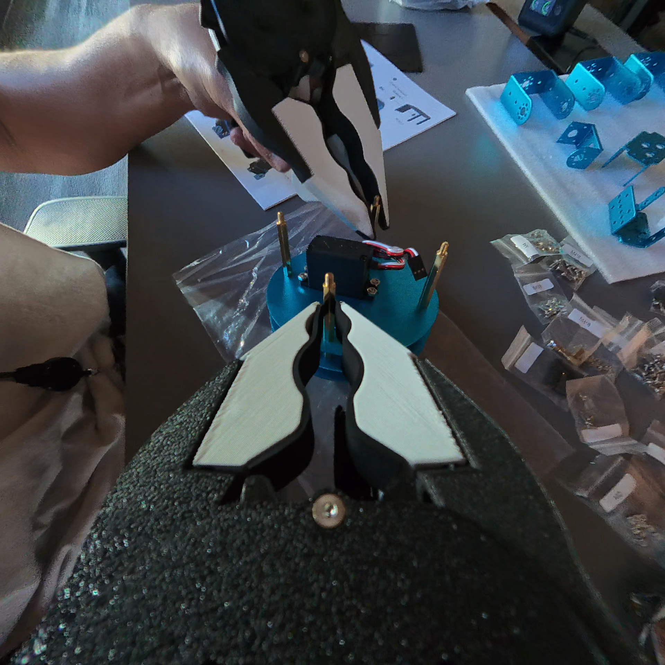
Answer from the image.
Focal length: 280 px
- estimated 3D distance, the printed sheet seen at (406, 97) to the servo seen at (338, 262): 0.342 m.
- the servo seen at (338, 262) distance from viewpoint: 0.176 m.
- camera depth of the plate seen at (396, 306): 0.194 m.
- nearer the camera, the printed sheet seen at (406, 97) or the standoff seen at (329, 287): The standoff.
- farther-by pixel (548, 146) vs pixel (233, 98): 0.172 m.
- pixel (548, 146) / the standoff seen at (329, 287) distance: 0.375 m.
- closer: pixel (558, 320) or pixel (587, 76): Pixel (558, 320).
